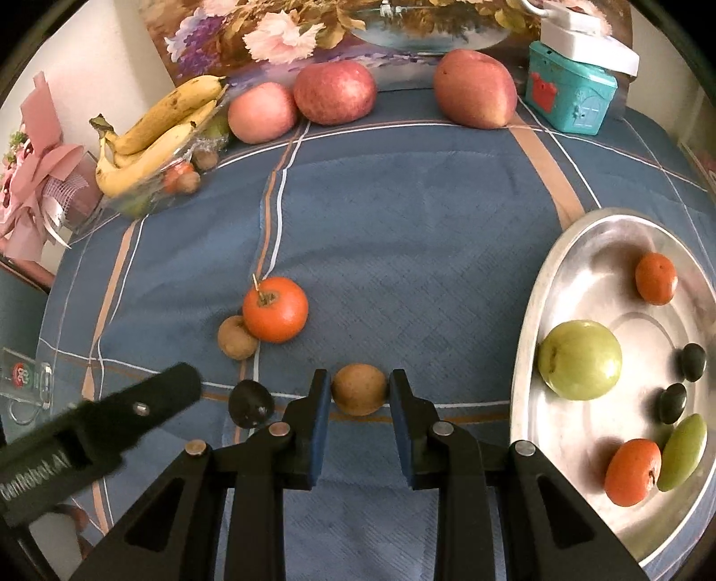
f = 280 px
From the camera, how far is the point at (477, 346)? Approx. 13 cm.
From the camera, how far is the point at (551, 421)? Approx. 11 cm.
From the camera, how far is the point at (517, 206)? Approx. 14 cm.
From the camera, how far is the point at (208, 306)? Approx. 17 cm.
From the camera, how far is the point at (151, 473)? Approx. 14 cm.
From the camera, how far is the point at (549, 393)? Approx. 11 cm.
